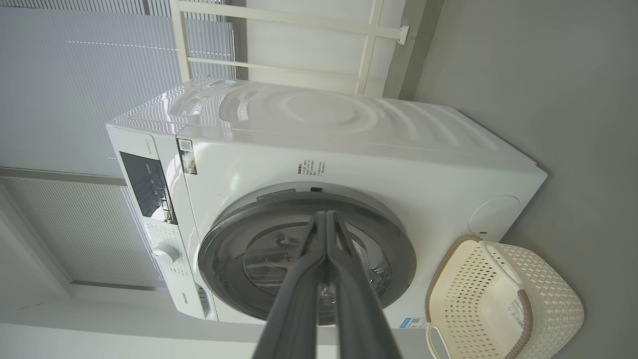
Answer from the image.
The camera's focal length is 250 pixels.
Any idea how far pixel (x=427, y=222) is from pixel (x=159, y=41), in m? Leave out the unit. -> 1.167
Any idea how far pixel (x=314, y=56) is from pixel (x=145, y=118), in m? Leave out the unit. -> 0.767
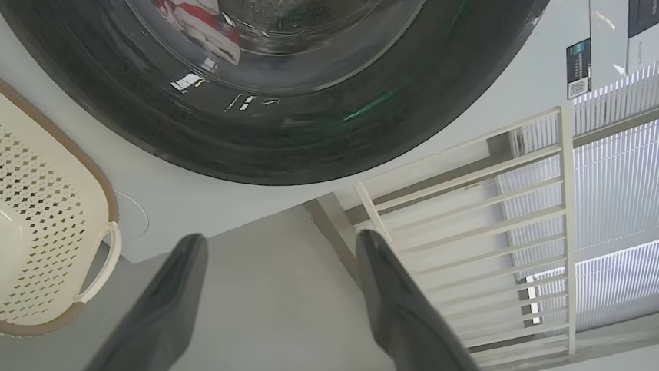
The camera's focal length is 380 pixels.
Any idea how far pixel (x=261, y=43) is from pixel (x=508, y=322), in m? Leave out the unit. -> 2.253
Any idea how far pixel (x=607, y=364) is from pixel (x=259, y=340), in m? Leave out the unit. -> 2.389
